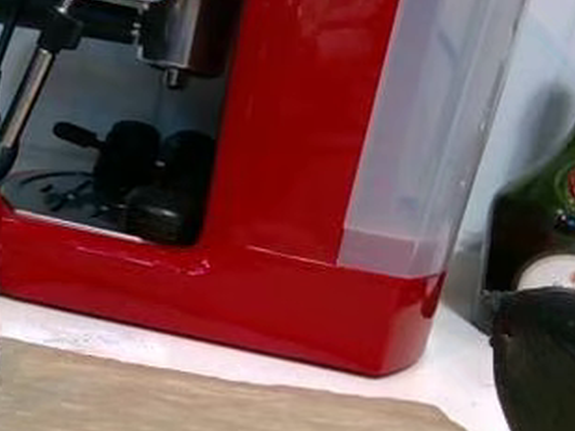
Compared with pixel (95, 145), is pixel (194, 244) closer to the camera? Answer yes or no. Yes
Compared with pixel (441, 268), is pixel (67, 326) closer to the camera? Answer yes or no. Yes
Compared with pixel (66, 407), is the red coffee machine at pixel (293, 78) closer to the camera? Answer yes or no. No
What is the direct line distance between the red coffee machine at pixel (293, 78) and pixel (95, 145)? Around 22.8 cm
